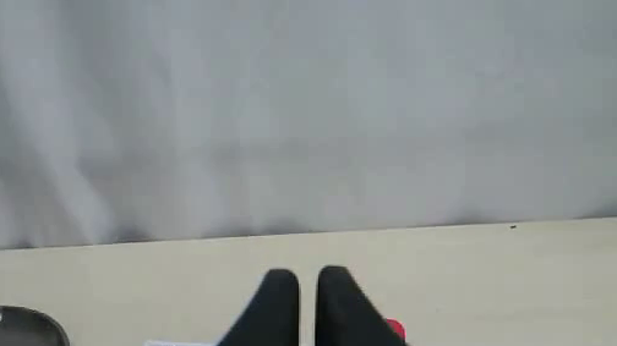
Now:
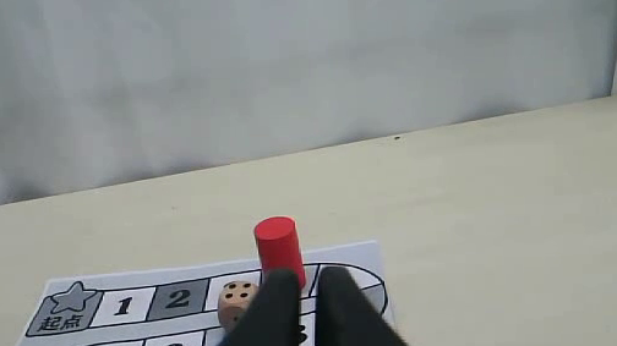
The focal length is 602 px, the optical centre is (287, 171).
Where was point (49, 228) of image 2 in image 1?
[150, 278]
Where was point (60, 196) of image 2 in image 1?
[162, 243]
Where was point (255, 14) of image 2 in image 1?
[375, 87]
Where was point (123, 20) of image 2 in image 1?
[243, 83]
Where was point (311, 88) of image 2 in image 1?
[424, 165]
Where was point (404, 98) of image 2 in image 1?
[524, 185]
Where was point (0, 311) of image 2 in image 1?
out of view
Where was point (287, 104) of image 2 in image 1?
[396, 179]
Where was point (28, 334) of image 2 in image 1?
out of view
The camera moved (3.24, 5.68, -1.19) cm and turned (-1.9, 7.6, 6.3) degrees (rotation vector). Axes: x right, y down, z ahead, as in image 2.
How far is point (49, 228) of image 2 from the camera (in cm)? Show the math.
In image 1: (150, 278)
Lens distortion: small
With the camera's turn undone = (150, 278) rotated by (1.9, -7.6, -6.3) degrees = (76, 281)
Disparity in y = 281 - 228 = 53 px
Pixels from centre = 281 - 171 = 110 px
Depth = (focal length * move down - pixels from centre * move ahead) / disparity = (602 * 5.68 - 110 * (-1.19)) / 53 = (3419.36 - (-130.9)) / 53 = 3550.26 / 53 = 67.0 cm
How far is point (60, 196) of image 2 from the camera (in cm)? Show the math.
In image 1: (162, 243)
Lens distortion: small
With the camera's turn undone = (162, 243) rotated by (1.9, -7.6, -6.3) degrees = (85, 243)
Disparity in y = 243 - 196 = 47 px
Pixels from centre = 243 - 171 = 72 px
Depth = (focal length * move down - pixels from centre * move ahead) / disparity = (602 * 5.68 - 72 * (-1.19)) / 47 = (3419.36 - (-85.68)) / 47 = 3505.04 / 47 = 74.6 cm
